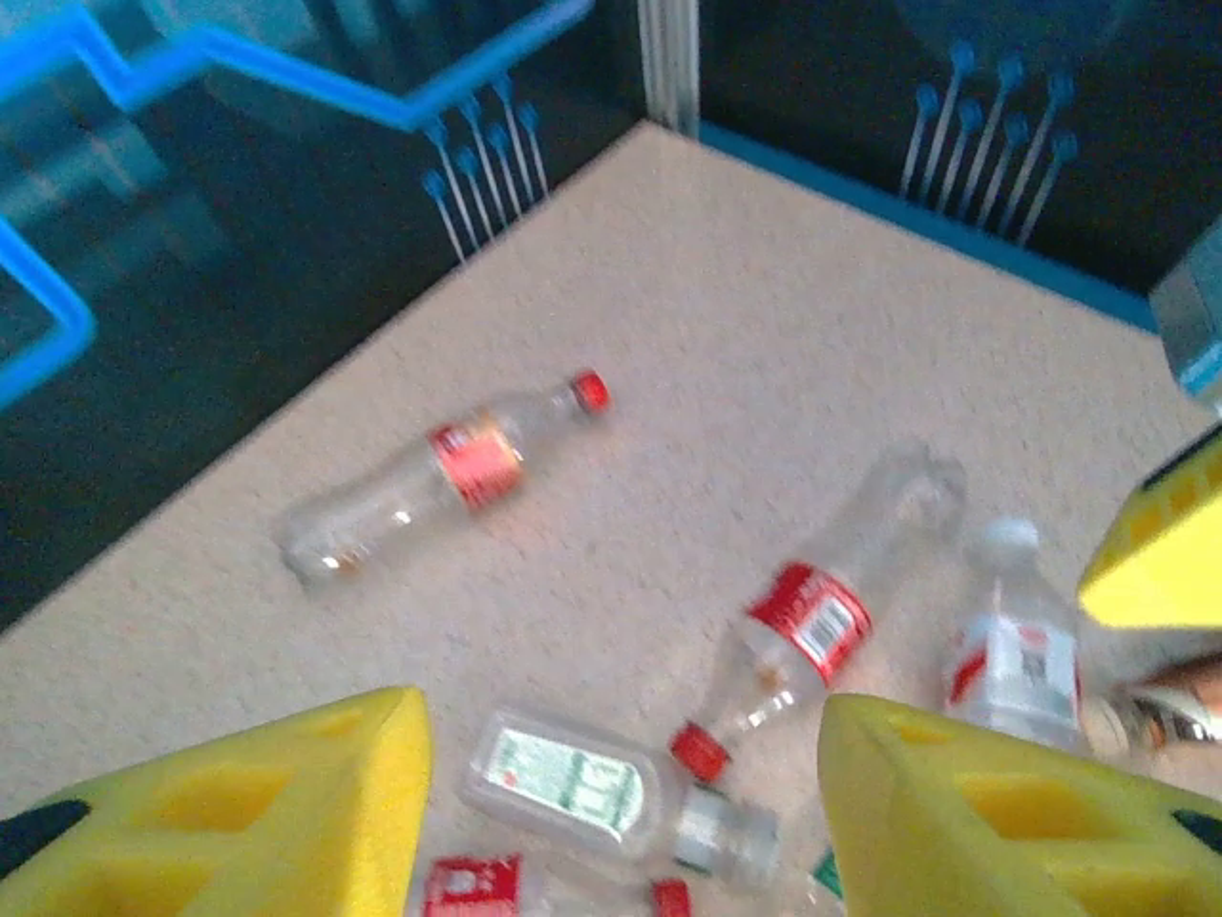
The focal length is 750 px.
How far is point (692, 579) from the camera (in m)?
0.49
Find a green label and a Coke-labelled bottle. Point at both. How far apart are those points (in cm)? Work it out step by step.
Green label: at (583, 784), depth ≈ 36.8 cm
Coke-labelled bottle: at (787, 648), depth ≈ 39.6 cm
Offset in the image plane ≈ 12.4 cm
Depth offset = 39.6 - 36.8 = 2.8 cm
Straight-line distance = √(offset in the image plane² + depth offset²) = √(12.4² + 2.8²) = 12.7 cm
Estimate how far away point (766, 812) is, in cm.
38.3
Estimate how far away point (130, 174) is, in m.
0.44
